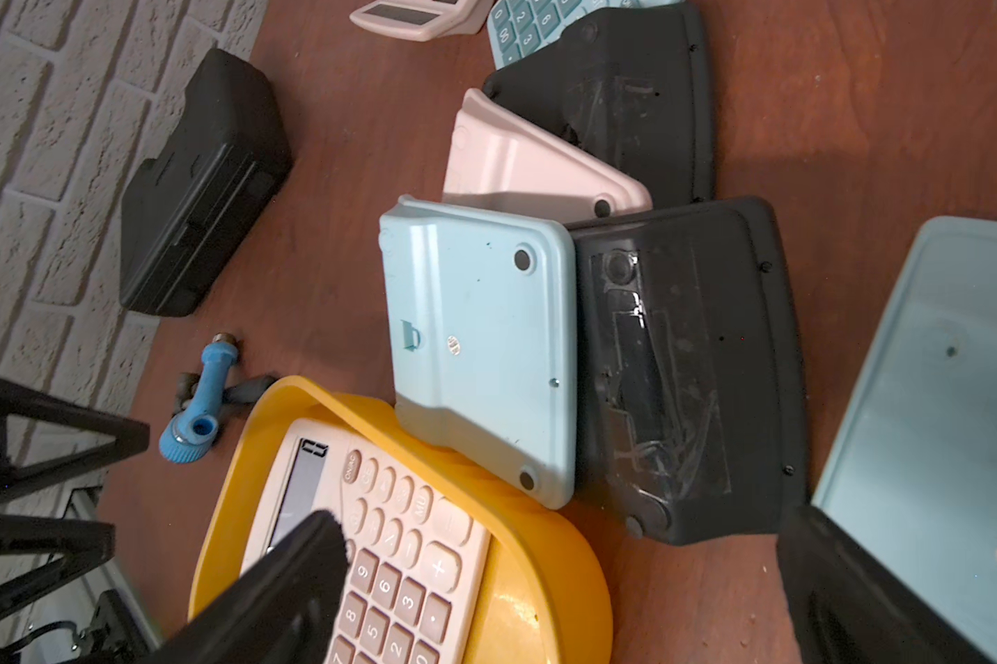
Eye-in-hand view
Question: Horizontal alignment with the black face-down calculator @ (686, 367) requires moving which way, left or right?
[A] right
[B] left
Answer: A

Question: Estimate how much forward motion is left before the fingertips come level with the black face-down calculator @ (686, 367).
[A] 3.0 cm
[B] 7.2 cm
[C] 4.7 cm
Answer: B

